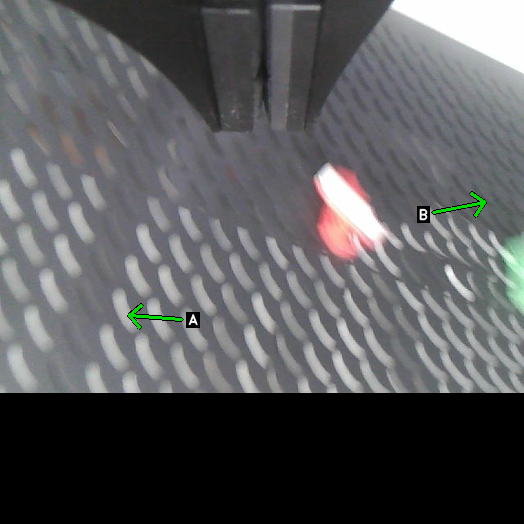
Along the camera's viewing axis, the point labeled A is 18.7 centimetres out.
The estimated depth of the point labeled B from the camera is 27.8 centimetres.
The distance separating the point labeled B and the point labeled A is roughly 23.6 centimetres.
